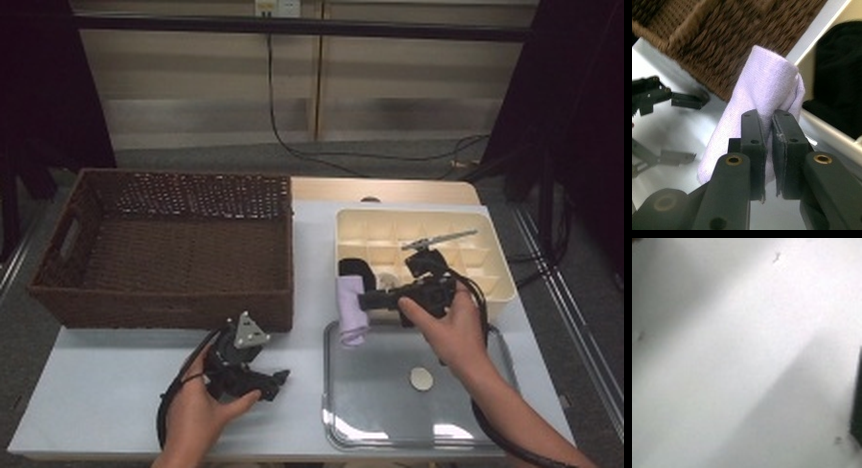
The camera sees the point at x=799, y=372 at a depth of eleven centimetres.
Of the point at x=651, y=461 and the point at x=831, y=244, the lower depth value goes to the point at x=651, y=461.
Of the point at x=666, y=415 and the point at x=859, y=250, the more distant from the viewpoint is the point at x=859, y=250.
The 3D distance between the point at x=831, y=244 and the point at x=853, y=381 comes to five centimetres.
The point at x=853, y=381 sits twelve centimetres from the camera.
